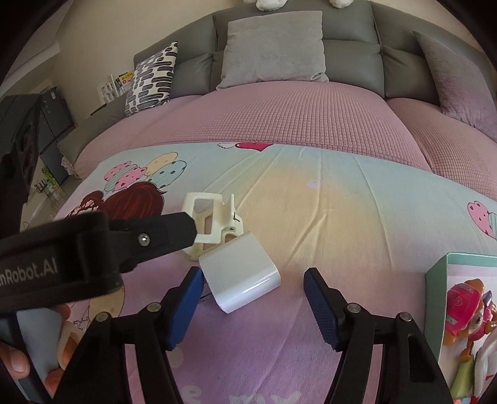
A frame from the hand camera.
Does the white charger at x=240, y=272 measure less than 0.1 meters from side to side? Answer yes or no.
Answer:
yes
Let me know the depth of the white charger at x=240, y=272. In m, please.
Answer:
0.114 meters
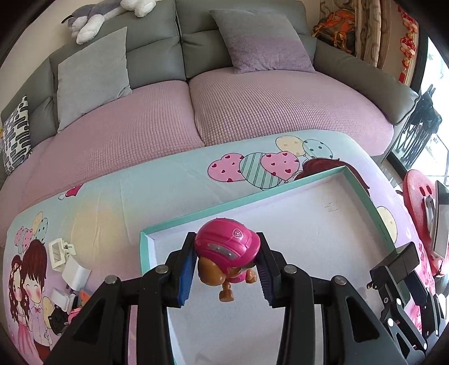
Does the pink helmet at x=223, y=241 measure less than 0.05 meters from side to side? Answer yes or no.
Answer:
yes
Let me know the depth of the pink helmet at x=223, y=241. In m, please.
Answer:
0.091 meters
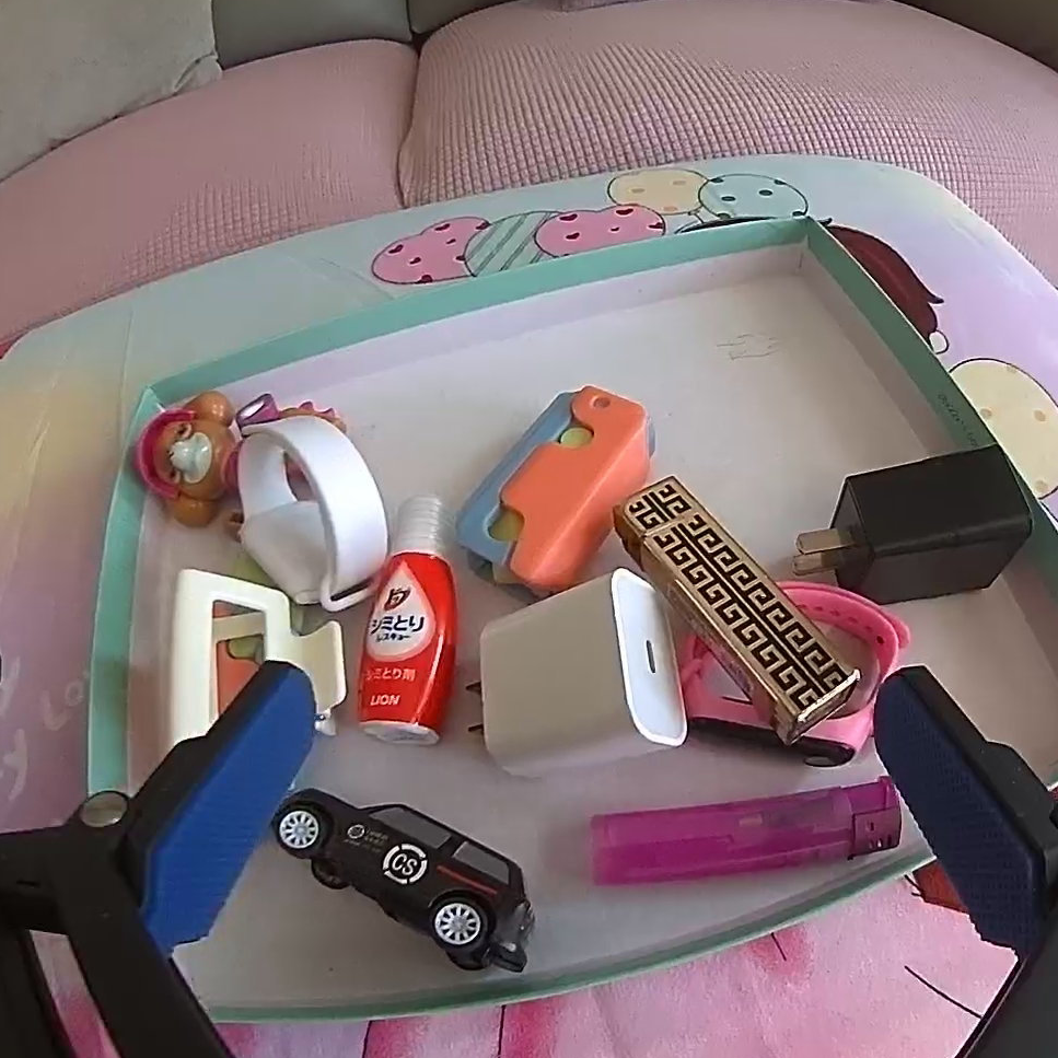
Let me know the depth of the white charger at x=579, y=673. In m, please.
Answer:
0.148 meters
